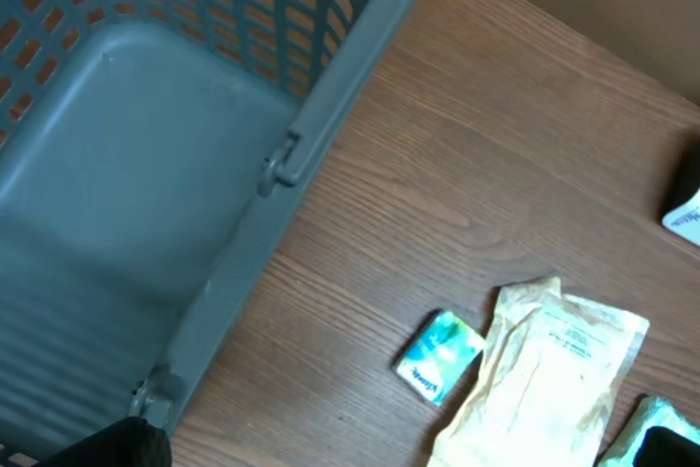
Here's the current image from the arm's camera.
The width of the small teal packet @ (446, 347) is five centimetres.
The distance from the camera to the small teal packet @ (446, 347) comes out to forty-four centimetres.
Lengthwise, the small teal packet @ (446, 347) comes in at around seven centimetres.
